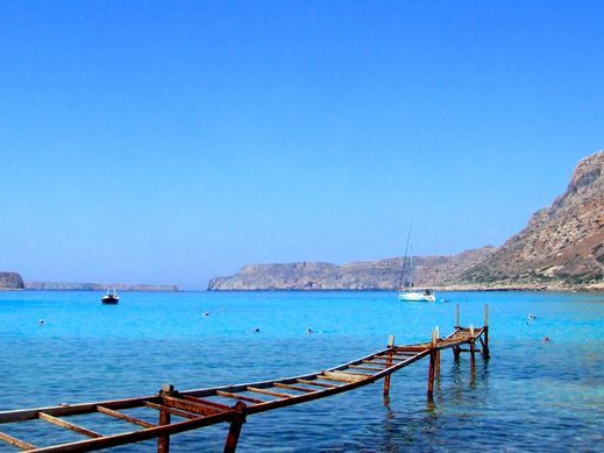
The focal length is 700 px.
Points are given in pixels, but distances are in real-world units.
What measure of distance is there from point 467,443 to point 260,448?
22.5ft

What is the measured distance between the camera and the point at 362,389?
111 ft

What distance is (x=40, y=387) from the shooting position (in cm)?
3406

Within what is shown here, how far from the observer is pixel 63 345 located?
59003mm

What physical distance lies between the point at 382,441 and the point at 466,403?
29.6 ft

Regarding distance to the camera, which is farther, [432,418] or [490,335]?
[490,335]

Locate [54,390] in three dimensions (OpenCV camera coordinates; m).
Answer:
(-11.80, 7.82, 33.13)

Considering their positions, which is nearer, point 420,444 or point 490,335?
point 420,444

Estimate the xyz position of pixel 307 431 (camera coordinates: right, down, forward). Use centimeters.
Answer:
(20, 717, 2466)

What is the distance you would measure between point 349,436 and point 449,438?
3.39 meters

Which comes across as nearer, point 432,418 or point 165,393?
point 165,393

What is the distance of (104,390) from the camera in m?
32.9

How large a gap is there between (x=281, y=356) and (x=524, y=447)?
2813 cm

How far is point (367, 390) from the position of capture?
3363 cm

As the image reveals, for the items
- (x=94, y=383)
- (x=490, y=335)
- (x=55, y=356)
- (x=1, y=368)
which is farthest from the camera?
(x=490, y=335)

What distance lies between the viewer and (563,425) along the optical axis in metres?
26.2

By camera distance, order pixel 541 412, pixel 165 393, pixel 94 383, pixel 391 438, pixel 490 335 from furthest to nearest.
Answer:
pixel 490 335 → pixel 94 383 → pixel 541 412 → pixel 391 438 → pixel 165 393

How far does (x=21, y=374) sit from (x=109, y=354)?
471 inches

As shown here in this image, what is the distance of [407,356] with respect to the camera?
118 feet

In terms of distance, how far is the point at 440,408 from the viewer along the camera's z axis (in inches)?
1186

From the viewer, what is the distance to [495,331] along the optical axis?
77357 millimetres

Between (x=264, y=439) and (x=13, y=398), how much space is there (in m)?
13.7

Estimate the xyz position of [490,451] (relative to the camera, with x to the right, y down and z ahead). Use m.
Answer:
(5.90, 7.04, 22.29)
